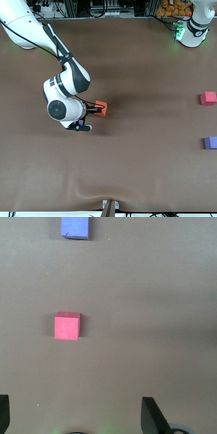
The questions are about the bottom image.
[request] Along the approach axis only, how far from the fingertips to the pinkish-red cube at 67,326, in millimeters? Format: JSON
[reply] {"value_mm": 412}
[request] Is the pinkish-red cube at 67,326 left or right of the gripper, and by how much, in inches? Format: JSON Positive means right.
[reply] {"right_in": -1.9}
